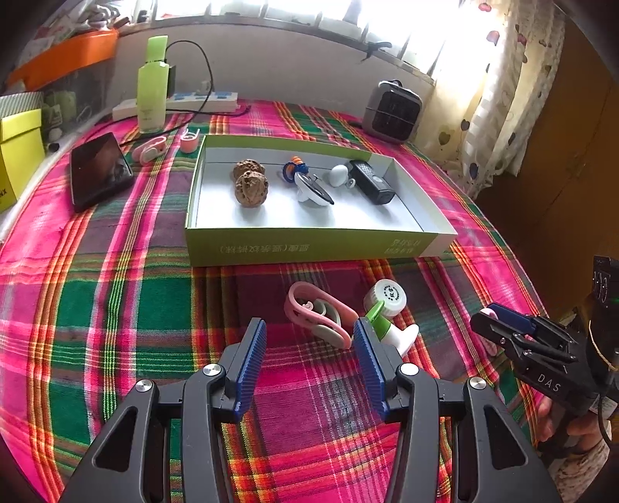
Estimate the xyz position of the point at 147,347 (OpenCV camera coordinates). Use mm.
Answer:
(-95, 49, 109)

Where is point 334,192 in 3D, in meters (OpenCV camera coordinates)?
(0.027, -0.078, 0.252)

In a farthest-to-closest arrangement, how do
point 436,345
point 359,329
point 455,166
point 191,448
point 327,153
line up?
point 455,166 → point 327,153 → point 436,345 → point 359,329 → point 191,448

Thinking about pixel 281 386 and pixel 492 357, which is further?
pixel 492 357

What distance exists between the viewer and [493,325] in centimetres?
15.0

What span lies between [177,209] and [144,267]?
0.208ft

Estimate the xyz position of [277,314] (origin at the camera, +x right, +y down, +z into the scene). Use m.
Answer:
(-0.020, 0.033, 0.148)

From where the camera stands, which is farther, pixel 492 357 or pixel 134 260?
pixel 492 357

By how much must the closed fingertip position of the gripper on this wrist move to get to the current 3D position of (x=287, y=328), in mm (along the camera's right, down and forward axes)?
(-14, 6, 13)

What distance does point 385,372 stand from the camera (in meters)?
0.08

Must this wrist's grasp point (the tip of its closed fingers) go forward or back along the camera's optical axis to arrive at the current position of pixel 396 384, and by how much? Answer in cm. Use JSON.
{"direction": "back", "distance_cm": 5.8}

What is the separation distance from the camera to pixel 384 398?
6.8cm

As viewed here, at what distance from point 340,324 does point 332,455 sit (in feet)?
0.26

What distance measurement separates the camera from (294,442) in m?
0.10

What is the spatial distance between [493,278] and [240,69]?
26.53 inches

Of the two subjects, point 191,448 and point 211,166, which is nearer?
point 191,448

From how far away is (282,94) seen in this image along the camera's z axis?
1.684 ft

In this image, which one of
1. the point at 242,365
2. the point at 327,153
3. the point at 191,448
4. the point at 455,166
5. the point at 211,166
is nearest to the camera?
the point at 191,448

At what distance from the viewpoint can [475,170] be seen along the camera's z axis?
1.742ft

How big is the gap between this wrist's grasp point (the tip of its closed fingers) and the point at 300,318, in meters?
0.01

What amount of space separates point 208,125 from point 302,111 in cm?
24.2

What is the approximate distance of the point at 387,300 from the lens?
0.503 feet

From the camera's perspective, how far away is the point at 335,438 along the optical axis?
107 millimetres

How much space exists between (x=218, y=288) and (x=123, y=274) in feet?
0.24

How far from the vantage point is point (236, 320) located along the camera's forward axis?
0.451 feet

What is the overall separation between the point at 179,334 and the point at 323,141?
0.34 meters

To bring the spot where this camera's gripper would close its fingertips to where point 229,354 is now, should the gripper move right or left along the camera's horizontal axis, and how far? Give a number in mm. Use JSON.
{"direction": "left", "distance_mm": 32}
